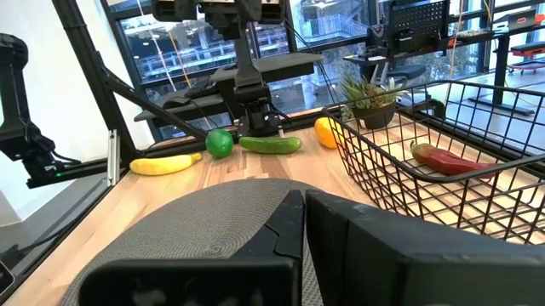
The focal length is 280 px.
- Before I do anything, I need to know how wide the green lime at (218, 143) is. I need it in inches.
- roughly 2.6 inches
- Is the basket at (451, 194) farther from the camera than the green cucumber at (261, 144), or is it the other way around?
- the green cucumber
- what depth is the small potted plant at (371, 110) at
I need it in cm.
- roughly 62.4 centimeters
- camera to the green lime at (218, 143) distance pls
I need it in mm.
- roughly 654 millimeters
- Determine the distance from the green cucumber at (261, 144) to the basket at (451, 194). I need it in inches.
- roughly 15.3 inches
